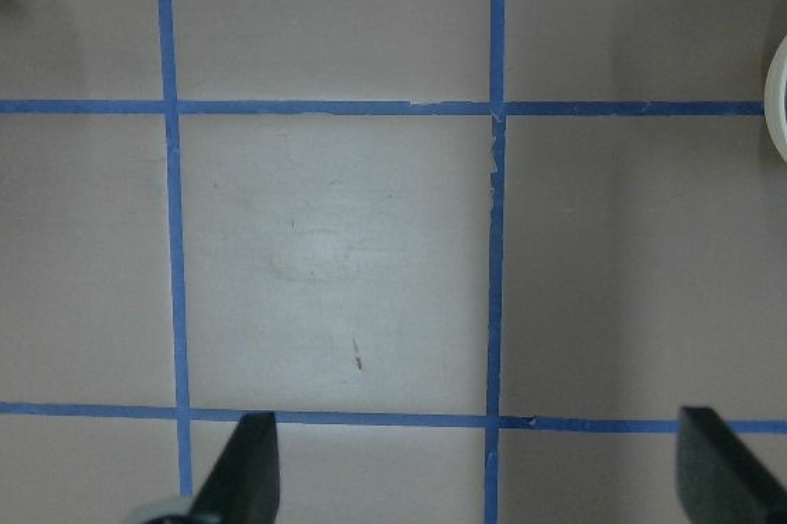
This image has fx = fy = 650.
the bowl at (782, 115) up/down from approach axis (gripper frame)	Up 7.5 centimeters.
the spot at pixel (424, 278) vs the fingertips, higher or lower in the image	Higher.
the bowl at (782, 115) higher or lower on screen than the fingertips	Higher.
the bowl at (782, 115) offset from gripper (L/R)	Right 20.7 centimeters.
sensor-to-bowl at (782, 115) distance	40.2 centimeters.
